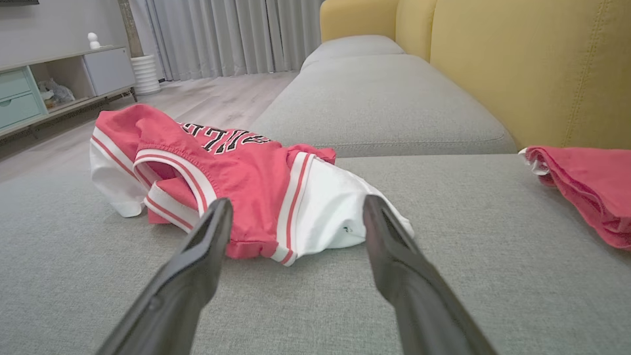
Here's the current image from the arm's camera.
The front-to-back separation from the garment seen at (240, 181) back to pixel (557, 118) is 26.1 cm.
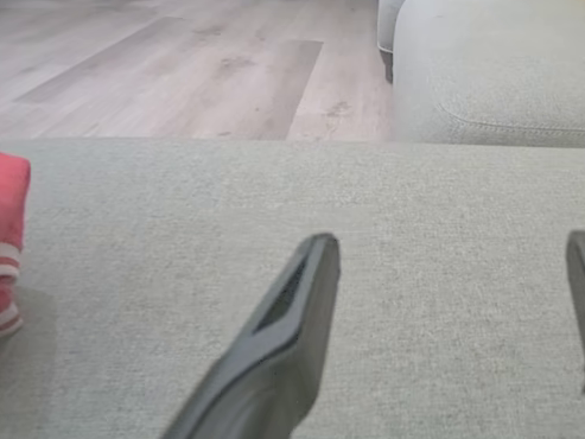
The front-to-back separation from pixel (180, 333) back to pixel (185, 53) is 189.3 cm.
